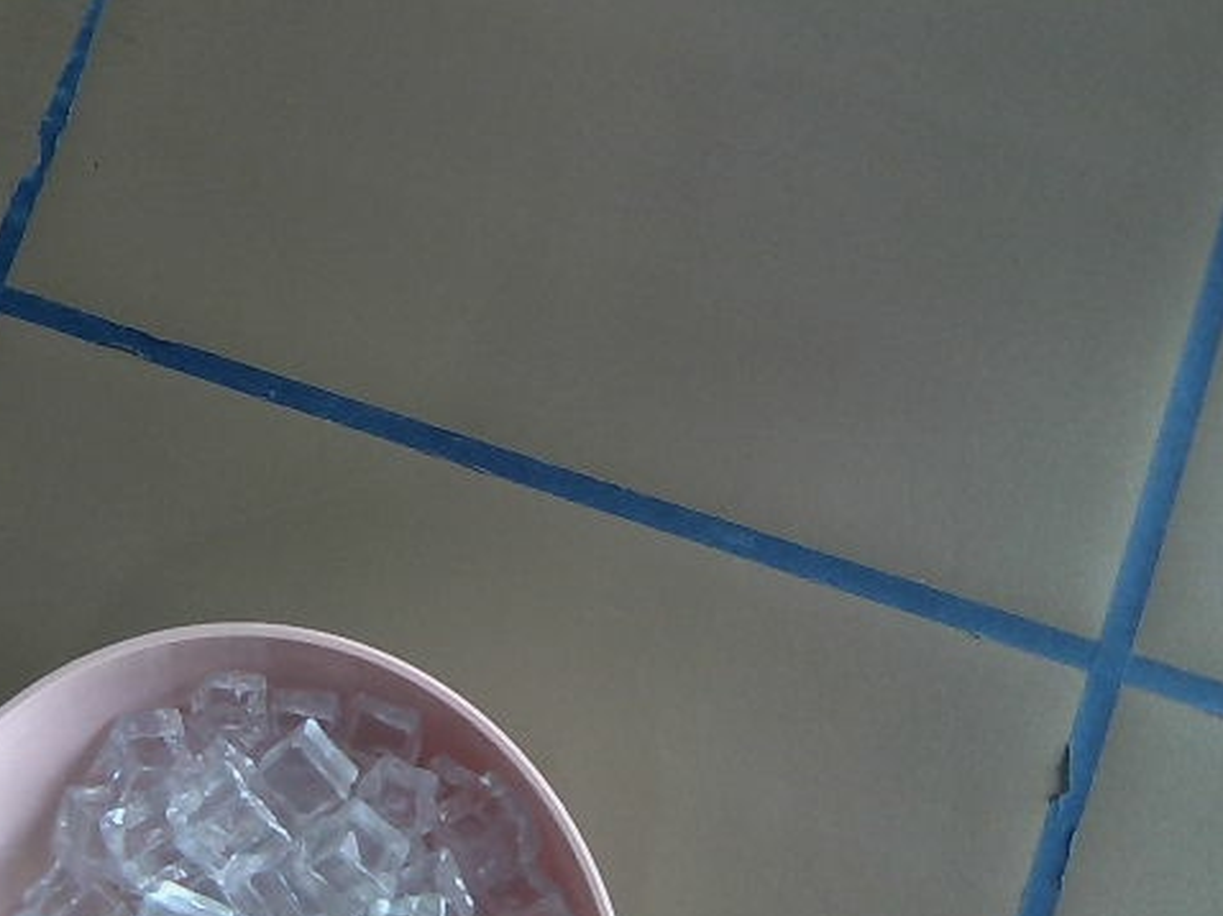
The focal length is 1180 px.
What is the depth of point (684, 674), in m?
0.39
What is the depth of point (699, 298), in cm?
40.6
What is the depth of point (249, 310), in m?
0.42
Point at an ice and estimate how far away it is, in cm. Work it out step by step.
Pixel: (305, 773)
Edge pixels: (271, 806), (336, 747)
Apparent size = sqrt((336 - 271)^2 + (806 - 747)^2) = 88 px
Physical size ≈ 2.4 cm
Depth = focal length * physical size / apparent size = 1180 * 2.4 / 88 = 32.2 cm
